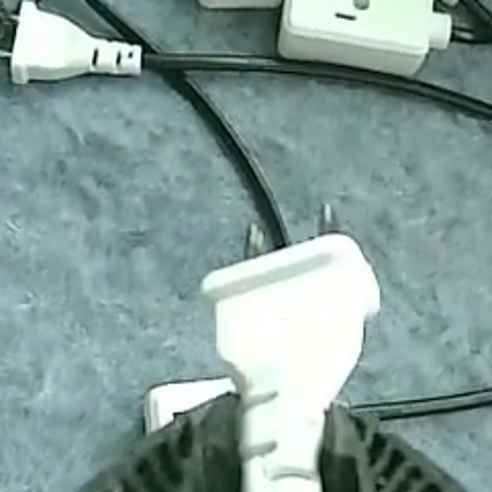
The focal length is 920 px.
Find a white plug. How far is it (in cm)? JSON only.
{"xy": [352, 17], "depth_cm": 30.0}
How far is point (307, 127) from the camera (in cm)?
30.6
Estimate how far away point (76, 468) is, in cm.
26.1
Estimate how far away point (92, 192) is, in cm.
28.3
